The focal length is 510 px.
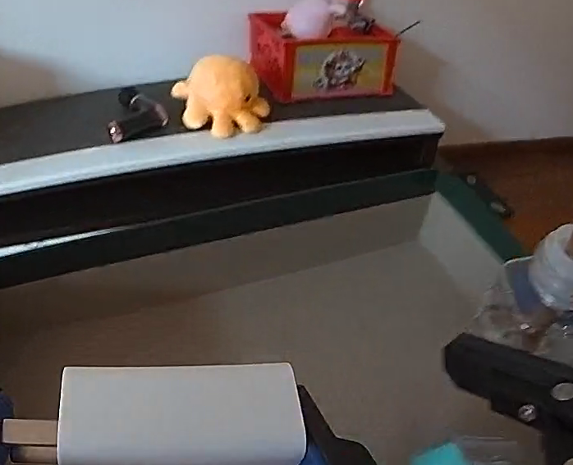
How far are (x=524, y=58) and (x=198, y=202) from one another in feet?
4.683

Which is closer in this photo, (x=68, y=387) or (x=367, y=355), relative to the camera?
(x=68, y=387)

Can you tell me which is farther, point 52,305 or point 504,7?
point 504,7

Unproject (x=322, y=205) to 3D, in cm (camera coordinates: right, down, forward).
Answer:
(1.9, -1.4, 26.4)

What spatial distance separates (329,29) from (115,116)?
53.6 centimetres

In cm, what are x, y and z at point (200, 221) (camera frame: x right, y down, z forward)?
(-4.0, -0.5, 23.4)

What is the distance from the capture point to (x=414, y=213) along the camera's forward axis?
301mm

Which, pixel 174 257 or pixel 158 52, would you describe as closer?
pixel 174 257

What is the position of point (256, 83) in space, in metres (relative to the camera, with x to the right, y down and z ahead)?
(-0.051, -0.309, 1.023)

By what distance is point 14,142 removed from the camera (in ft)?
3.024

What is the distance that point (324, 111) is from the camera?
1.133m

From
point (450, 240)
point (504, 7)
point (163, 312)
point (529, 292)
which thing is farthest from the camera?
point (504, 7)

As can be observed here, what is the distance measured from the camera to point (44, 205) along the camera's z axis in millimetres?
867

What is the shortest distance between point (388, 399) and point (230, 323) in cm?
8.8

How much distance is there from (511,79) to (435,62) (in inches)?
16.27

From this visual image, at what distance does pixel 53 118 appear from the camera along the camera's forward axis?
100.2 centimetres

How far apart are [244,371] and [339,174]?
42.07 inches

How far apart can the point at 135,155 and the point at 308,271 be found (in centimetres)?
70.7

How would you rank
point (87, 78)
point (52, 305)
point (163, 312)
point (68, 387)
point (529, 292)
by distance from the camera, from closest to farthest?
point (68, 387), point (529, 292), point (52, 305), point (163, 312), point (87, 78)

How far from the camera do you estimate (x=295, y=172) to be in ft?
3.567

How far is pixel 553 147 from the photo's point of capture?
6.825ft

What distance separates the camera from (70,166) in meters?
0.865

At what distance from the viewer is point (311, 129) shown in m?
1.065
